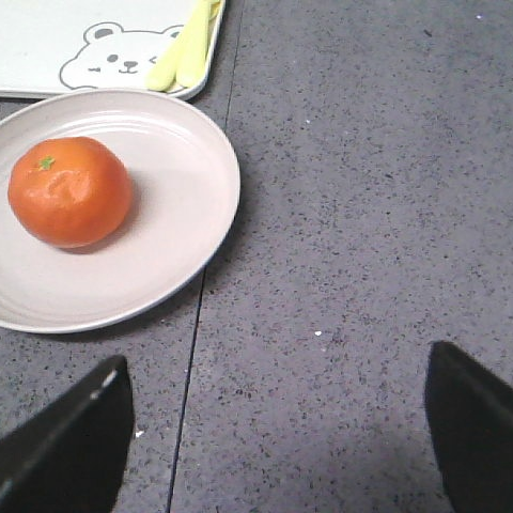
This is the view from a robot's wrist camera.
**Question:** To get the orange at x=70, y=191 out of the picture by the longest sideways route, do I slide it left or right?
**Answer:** right

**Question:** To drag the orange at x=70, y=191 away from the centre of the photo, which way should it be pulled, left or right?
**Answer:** left

